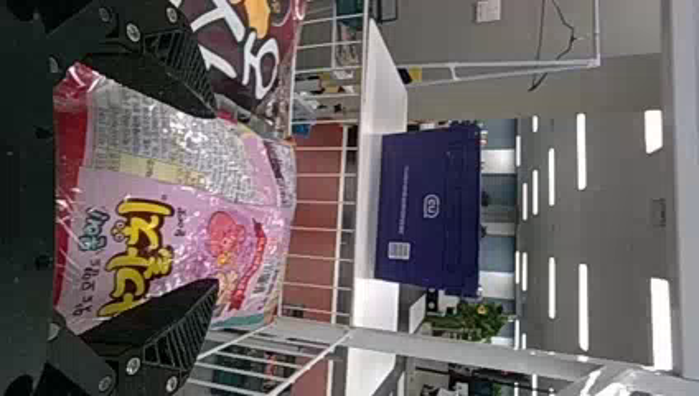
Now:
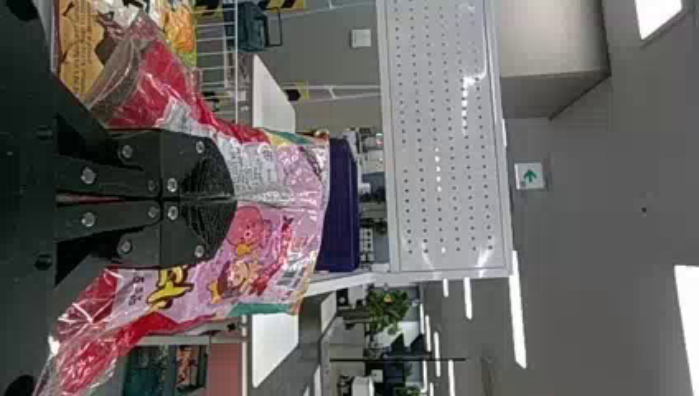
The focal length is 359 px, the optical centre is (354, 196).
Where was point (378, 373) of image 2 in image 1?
[463, 386]
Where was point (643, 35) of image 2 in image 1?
out of view
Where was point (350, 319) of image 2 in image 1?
[438, 326]
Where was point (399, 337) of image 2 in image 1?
hidden
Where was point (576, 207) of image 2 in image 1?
out of view
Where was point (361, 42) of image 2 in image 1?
[488, 15]
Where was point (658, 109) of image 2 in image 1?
out of view
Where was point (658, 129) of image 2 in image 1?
out of view
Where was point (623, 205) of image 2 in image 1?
out of view
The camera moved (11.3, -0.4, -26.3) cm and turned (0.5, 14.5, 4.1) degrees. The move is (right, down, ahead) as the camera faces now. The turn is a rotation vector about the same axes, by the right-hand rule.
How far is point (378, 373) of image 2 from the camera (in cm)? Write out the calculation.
In image 1: (463, 386)
Lens distortion: small
Corrected for the turn = (463, 386) rotated by (-0.5, -14.5, -4.1) degrees = (382, 376)
Disparity in x = 382 - 378 = 4 px, too small to triangulate
Depth ≈ 689.8 cm
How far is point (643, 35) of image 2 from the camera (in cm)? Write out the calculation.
In image 1: out of view, so can't triangulate
Depth ≈ 191.9 cm
